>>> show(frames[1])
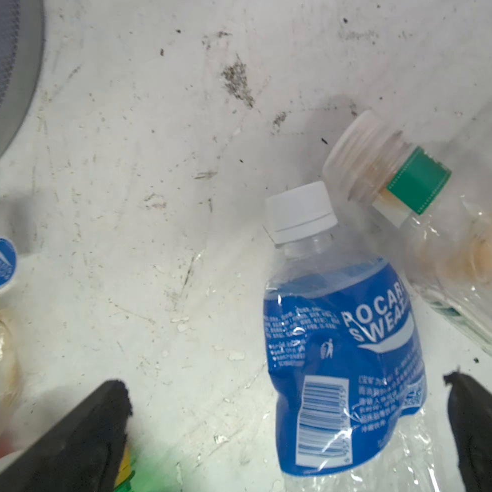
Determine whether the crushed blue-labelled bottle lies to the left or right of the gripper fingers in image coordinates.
Right
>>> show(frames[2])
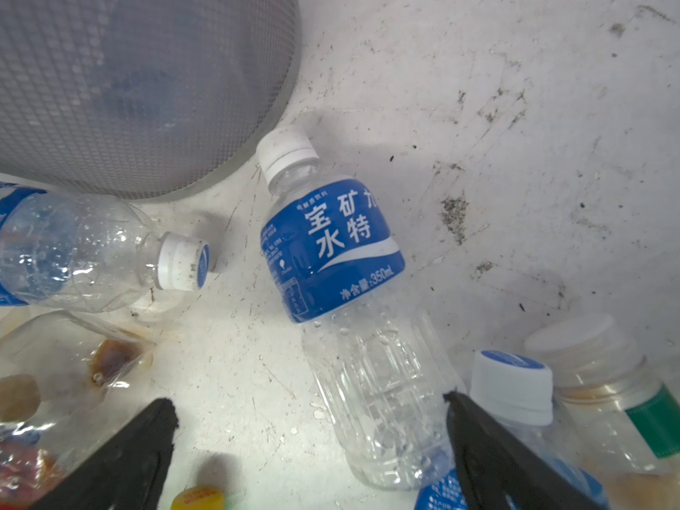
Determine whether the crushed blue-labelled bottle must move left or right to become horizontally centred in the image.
Right
